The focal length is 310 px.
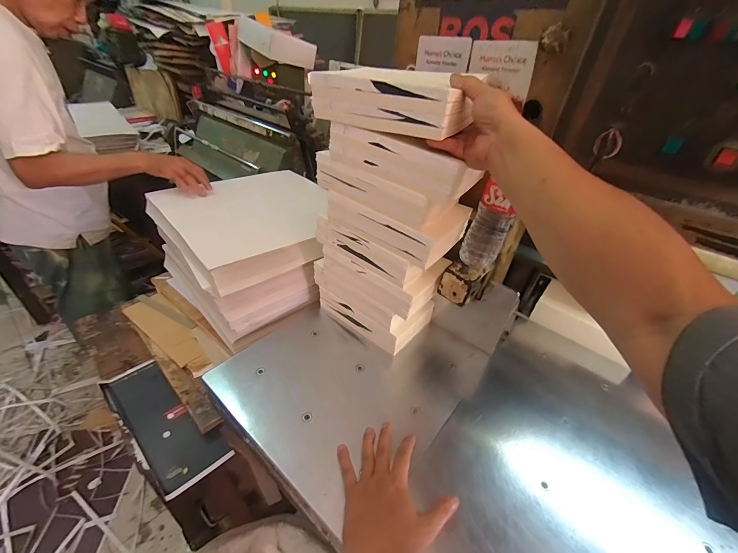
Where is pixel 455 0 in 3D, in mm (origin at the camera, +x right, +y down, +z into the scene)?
(131, -419, 474)

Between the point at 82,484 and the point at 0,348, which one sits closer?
the point at 82,484

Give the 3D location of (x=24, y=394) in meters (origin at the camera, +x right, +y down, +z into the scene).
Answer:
(-1.318, 0.451, 1.197)

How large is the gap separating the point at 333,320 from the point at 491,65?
1.833 feet

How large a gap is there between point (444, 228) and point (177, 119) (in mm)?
1822

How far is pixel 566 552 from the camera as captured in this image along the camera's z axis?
39.8 cm

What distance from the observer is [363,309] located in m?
0.64

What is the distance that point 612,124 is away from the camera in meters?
0.38

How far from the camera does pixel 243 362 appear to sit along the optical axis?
0.59 m

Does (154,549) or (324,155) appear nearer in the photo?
(324,155)

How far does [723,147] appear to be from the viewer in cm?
32.9

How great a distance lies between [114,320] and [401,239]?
755 mm

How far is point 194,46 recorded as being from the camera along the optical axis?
134.2cm

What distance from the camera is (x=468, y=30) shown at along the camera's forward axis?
0.48m

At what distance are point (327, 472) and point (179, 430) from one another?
0.33 m

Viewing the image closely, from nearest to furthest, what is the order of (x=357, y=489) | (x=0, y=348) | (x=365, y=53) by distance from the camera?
(x=357, y=489) → (x=0, y=348) → (x=365, y=53)

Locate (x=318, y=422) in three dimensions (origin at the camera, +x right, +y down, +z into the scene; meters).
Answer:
(-0.084, 0.241, 0.518)

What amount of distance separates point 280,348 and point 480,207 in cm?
45.8

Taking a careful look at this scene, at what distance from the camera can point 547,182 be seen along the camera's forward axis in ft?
1.00

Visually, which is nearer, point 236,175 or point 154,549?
point 154,549

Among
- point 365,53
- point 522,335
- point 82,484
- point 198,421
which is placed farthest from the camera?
point 365,53

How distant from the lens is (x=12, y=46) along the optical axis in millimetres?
653

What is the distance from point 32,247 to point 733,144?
4.667ft
